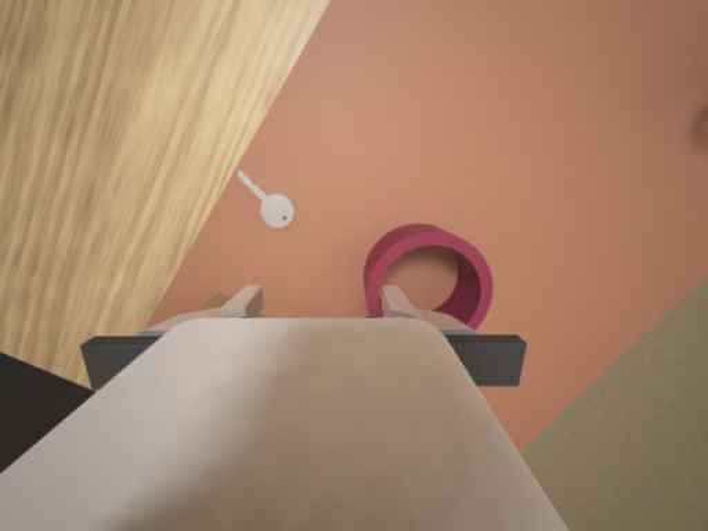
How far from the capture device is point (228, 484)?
3.3 centimetres

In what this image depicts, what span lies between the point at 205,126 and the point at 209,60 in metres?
0.046

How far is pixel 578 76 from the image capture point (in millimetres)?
221

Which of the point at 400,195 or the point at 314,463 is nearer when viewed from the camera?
the point at 314,463

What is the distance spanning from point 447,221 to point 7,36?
0.356 m

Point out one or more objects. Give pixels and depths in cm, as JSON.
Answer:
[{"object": "key", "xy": [271, 205], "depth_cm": 24.1}]

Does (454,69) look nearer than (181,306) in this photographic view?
Yes

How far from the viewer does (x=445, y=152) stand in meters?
0.234

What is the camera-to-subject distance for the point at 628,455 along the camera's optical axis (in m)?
1.137

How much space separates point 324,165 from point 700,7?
0.962 ft

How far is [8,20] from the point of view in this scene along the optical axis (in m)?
0.208

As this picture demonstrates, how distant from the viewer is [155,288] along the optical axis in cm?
26.3

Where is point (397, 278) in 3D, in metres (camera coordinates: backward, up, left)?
(-0.262, -0.012, -0.039)

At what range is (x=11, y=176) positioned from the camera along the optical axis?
0.775ft

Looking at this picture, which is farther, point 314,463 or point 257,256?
point 257,256

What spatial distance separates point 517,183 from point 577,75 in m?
0.085

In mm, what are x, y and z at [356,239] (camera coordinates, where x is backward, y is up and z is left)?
(-253, 22, -2)

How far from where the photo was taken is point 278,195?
0.784 ft
